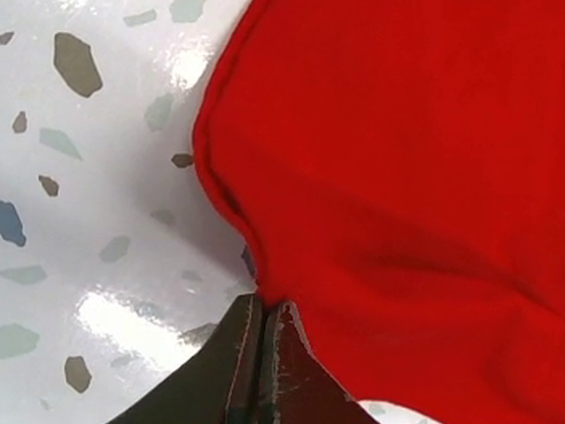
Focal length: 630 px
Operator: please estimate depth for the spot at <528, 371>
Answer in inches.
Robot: About 11 in.
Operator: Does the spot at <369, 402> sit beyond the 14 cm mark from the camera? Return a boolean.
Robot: true
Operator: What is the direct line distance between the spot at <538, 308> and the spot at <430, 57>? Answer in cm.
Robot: Looks like 12 cm.
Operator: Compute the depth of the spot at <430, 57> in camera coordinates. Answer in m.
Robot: Maybe 0.24 m.
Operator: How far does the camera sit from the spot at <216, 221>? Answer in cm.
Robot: Roughly 23 cm.
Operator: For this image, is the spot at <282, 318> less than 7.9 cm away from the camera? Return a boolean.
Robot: false
